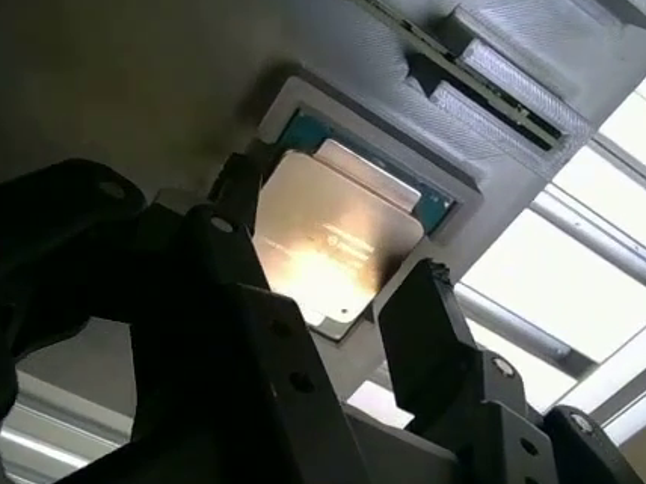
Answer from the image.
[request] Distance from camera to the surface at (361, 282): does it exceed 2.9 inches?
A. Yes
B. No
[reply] A. Yes
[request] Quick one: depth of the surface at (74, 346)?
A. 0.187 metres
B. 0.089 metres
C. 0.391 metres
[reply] A. 0.187 metres
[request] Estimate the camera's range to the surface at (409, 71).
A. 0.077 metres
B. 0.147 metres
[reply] B. 0.147 metres
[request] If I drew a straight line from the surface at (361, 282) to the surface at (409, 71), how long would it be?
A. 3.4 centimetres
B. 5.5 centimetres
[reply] B. 5.5 centimetres
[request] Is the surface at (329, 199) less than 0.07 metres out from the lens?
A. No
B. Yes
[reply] A. No
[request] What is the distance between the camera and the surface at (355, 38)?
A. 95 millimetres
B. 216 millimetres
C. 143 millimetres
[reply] C. 143 millimetres
